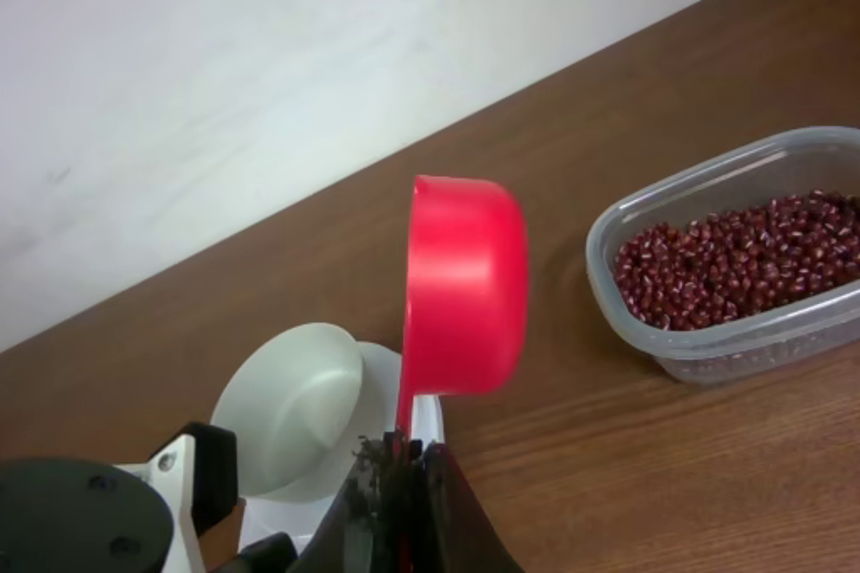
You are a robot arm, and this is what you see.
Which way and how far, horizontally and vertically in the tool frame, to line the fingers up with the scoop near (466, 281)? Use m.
To line the gripper up with the scoop near (466, 281) in its own frame, it should move 0.008 m to the right and 0.032 m up.
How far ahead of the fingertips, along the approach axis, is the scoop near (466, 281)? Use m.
Depth-wise, along the approach, the scoop near (466, 281) lies in front of the fingers by 0.010 m.
